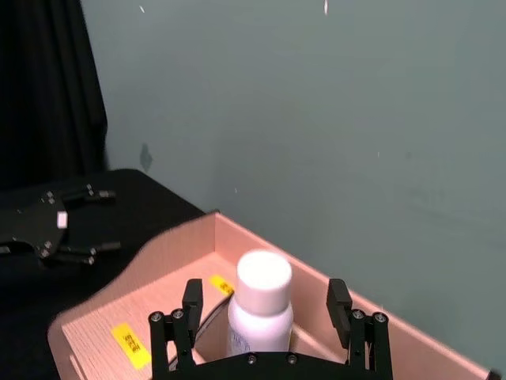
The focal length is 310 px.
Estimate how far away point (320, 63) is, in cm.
37.9
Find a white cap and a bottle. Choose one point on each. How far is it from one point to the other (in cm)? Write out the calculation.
White cap: at (264, 272), depth ~ 19.0 cm
Bottle: at (261, 313), depth ~ 18.8 cm
Gap in the image plane ~ 2.4 cm
Depth gap = 19.0 - 18.8 = 0.2 cm
Distance = sqrt(gap in the image plane**2 + depth gap**2) = sqrt(2.4**2 + 0.2**2) = 2.4 cm
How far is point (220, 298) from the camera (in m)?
0.312
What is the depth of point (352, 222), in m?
0.407
